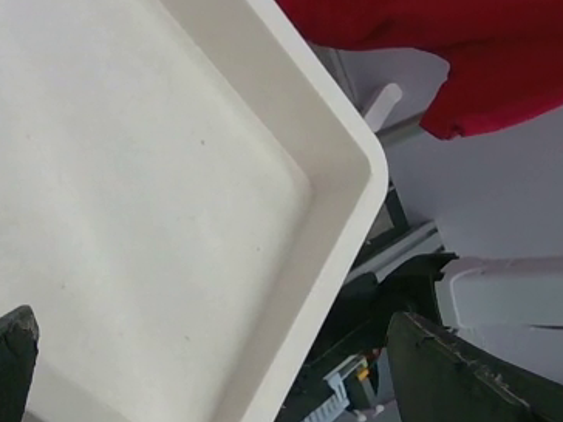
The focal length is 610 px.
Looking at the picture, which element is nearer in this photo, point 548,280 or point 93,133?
point 93,133

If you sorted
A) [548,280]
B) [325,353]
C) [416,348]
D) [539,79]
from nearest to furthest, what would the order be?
[416,348] → [539,79] → [548,280] → [325,353]

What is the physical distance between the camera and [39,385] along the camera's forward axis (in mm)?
182

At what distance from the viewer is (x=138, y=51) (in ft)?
0.864

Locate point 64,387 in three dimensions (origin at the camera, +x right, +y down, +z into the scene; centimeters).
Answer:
(-7.0, 5.7, 18.8)

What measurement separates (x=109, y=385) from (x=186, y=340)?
0.132 ft

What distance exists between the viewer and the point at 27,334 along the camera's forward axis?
132mm

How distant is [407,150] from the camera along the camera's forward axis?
93.8 cm

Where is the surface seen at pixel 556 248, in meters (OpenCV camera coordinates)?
(0.370, 0.051, 0.849)

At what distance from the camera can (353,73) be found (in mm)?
951

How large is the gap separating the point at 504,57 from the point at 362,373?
383 mm

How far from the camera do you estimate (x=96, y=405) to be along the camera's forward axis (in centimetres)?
19.4

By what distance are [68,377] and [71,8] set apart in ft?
0.482

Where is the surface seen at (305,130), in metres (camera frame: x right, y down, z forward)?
(0.012, -0.040, 0.312)

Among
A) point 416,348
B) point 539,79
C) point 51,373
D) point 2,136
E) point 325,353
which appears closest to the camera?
point 416,348

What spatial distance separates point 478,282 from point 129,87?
0.411 meters

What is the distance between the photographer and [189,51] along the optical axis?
0.287m

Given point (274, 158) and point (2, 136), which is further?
point (274, 158)

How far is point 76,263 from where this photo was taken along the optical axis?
0.216 meters

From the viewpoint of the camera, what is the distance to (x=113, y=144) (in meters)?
0.242

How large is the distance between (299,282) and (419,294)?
1.130 feet

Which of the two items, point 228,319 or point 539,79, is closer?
point 228,319

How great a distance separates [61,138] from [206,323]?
0.095 meters
